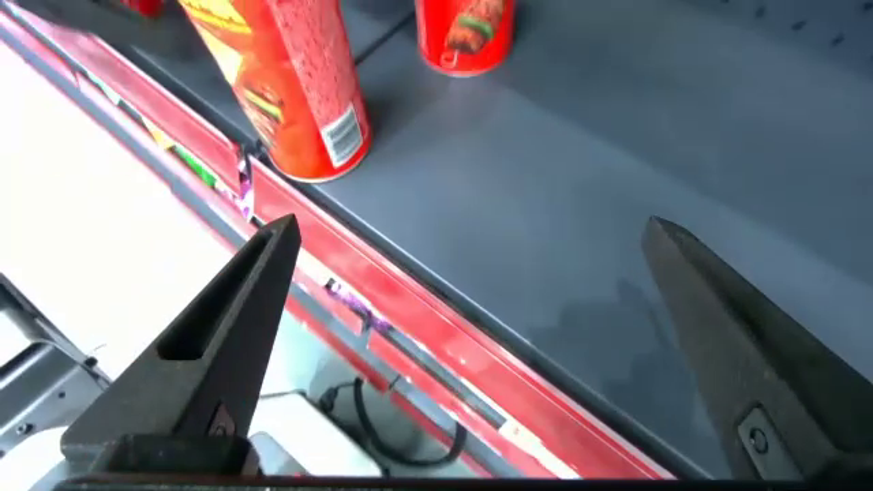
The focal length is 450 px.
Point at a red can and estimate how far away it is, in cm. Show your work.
Location: (465, 26)
Edge pixels: (419, 38), (510, 38)
Size in the image = 510 − 419 = 91 px
Actual size ≈ 6.0 cm
Distance = focal length × actual size / size in the image = 450 × 6.0 / 91 = 29.7 cm
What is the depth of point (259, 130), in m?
0.238
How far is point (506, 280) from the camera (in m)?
0.240
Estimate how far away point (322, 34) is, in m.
0.186
